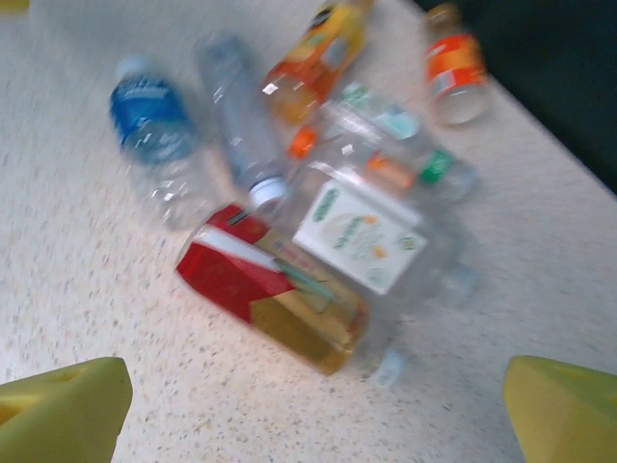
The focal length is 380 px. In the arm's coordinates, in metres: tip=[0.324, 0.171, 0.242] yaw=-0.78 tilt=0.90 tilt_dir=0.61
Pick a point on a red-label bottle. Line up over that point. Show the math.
Red-label bottle: pixel (275, 298)
Going straight down, the gripper lands at: (252, 396)
Error right in the picture: about 0.007 m
Error up in the picture: about 0.061 m
Picture right, in the arm's axes = (cos(yaw), sin(yaw)) = (cos(-0.78), sin(-0.78)) = (0.711, -0.703)
Picture up, in the arm's axes = (-sin(yaw), cos(yaw)) = (0.703, 0.711)
Move = error right * picture right + error up * picture up = 0.007 * (0.711, -0.703) + 0.061 * (0.703, 0.711) = (0.048, 0.038) m
New position = tip + move = (0.324, 0.171) + (0.048, 0.038) = (0.372, 0.209) m
Length of the move = sqrt(0.048^2 + 0.038^2) = 0.061 m
Lined up already (within 0.02 m)? 0.061 >= 0.02, so no
